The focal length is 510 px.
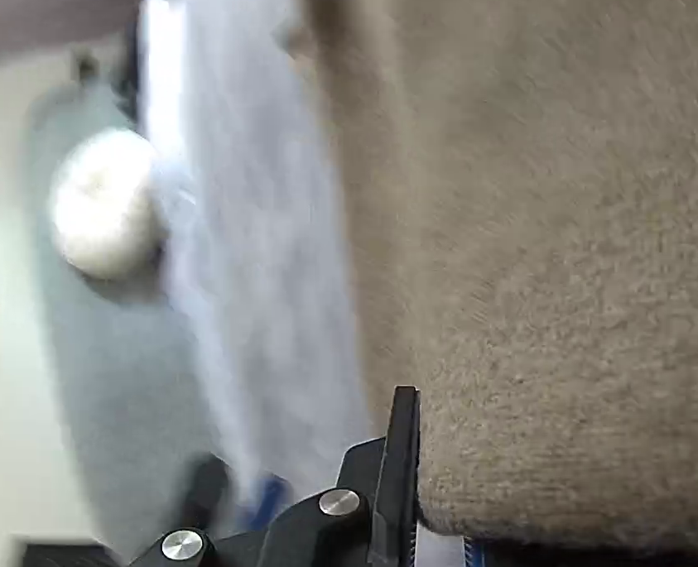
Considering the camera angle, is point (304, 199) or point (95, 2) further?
point (95, 2)

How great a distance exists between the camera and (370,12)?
0.503 ft

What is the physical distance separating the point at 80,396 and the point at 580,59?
137.1cm

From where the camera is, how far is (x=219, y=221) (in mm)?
436

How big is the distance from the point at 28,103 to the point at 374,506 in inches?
85.12

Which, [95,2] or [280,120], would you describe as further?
[95,2]

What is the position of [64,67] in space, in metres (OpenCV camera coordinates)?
(-1.220, -0.863, 1.743)

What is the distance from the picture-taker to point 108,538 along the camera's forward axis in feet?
3.555

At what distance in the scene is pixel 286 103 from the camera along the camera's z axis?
264mm

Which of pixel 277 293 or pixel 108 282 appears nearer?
pixel 277 293

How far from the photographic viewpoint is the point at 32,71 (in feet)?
5.575

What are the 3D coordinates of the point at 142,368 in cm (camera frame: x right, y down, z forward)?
(-53.2, 21.5, 122.0)

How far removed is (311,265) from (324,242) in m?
0.026

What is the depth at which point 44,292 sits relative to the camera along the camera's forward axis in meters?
1.253

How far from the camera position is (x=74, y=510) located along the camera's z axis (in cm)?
117.7

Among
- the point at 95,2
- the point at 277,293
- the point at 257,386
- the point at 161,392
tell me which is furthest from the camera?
the point at 95,2

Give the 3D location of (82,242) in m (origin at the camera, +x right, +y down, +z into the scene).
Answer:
(-0.694, -0.099, 1.188)

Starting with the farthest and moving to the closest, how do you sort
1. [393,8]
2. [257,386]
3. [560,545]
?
[257,386]
[393,8]
[560,545]

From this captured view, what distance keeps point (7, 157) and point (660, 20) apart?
2.030m

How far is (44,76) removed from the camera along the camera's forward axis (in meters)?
1.703

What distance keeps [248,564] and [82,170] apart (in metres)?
1.393

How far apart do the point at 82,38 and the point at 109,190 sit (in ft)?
3.721

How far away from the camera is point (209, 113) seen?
16.05 inches
